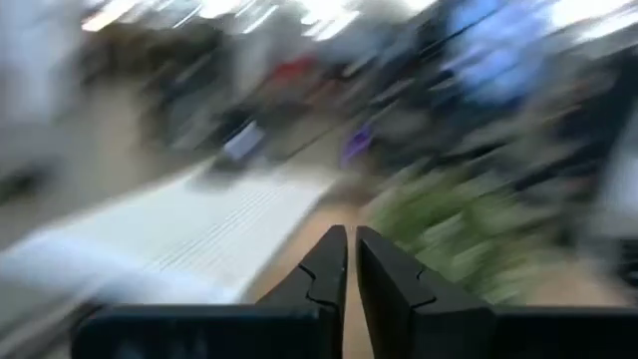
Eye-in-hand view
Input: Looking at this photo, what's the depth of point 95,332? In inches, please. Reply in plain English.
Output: From the viewpoint of this photo, point 95,332 is 1.4 inches away.
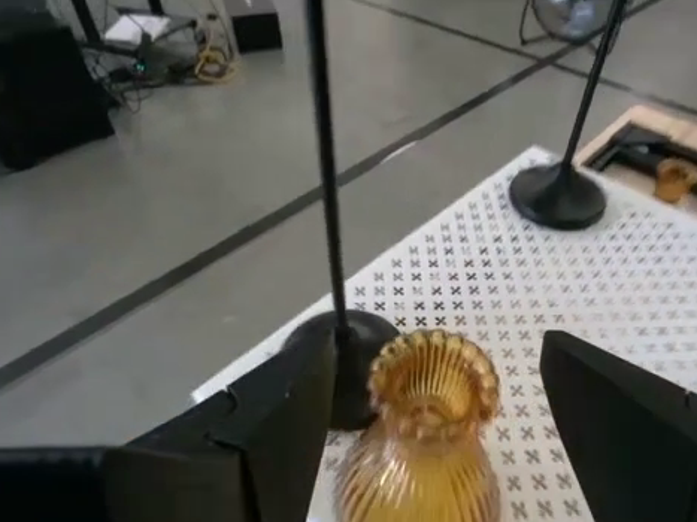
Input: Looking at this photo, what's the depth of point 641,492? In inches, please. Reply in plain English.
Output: From the viewpoint of this photo, point 641,492 is 2.6 inches away.
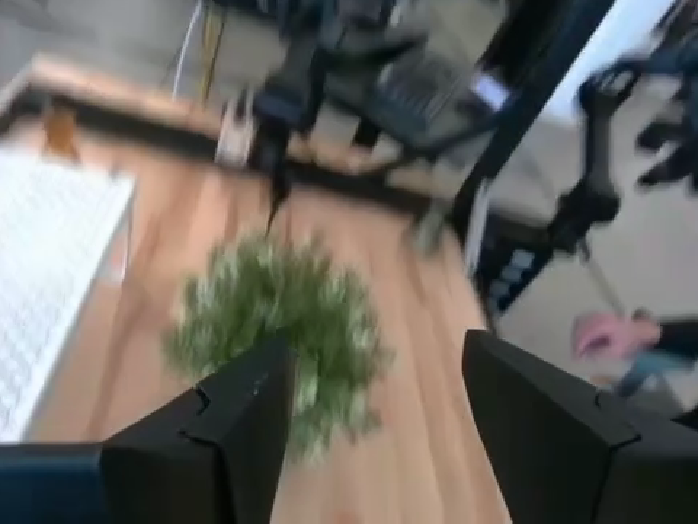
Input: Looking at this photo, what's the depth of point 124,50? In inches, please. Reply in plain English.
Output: From the viewpoint of this photo, point 124,50 is 98.3 inches away.
